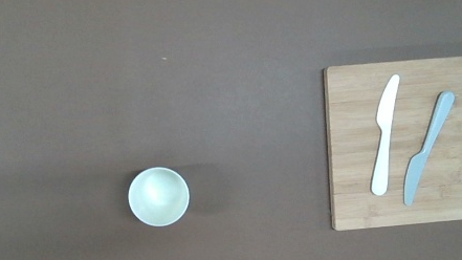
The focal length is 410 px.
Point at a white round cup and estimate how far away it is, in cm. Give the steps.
Position in the image: (158, 195)
Opposite edges: (138, 217), (179, 176)
Apparent size = √((179 − 138)² + (217 − 176)²) = 58 px
True size ≈ 8.1 cm
Distance = focal length × true size ÷ apparent size = 410 × 8.1 ÷ 58 = 57.3 cm
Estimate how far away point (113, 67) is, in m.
0.575
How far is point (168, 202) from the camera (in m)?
0.593
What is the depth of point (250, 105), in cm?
58.6
